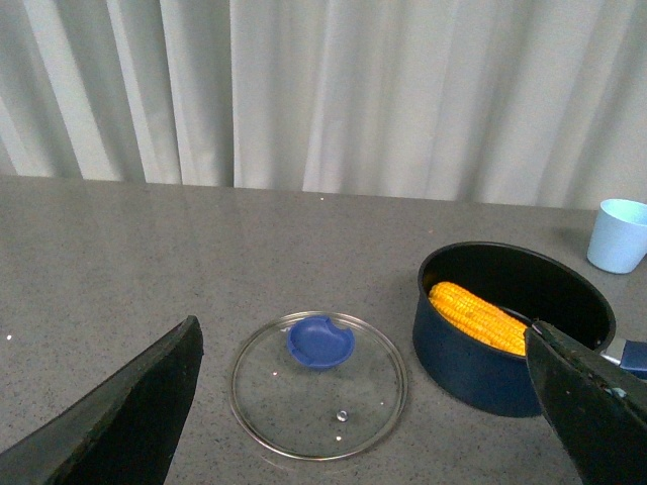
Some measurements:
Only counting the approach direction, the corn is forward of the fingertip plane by 23 centimeters.
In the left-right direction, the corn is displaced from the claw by 13 centimeters to the right.
